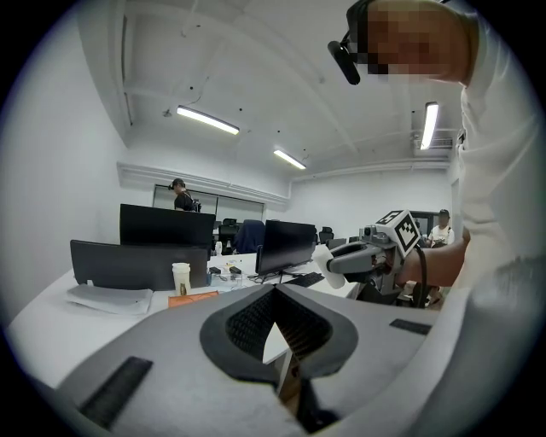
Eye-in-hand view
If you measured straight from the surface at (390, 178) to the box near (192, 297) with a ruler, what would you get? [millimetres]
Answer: I get 4301 millimetres.
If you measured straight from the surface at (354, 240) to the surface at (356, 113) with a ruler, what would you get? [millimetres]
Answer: I get 2716 millimetres.
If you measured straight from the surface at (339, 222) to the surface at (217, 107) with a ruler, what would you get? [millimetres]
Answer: I get 4233 millimetres.
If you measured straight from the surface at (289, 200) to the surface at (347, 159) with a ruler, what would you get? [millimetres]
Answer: I get 2496 millimetres.
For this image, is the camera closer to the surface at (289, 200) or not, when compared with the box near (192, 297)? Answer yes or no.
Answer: no
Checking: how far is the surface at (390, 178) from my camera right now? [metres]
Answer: Roughly 2.620 metres.
